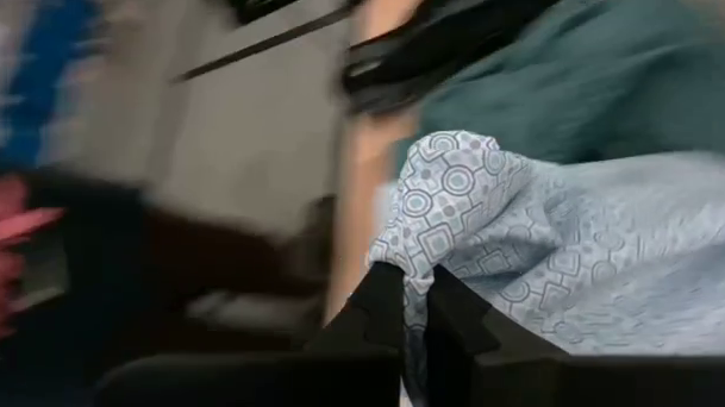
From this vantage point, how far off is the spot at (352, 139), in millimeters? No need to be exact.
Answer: approximately 470 mm
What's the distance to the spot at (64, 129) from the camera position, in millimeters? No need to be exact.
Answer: approximately 2571 mm
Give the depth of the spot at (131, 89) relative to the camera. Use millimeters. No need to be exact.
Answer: approximately 2710 mm
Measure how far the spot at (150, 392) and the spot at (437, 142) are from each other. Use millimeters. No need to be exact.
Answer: approximately 85 mm
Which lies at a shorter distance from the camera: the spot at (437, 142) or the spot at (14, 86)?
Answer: the spot at (437, 142)
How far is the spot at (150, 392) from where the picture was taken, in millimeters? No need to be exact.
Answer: approximately 36 mm
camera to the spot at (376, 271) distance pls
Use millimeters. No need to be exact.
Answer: approximately 91 mm
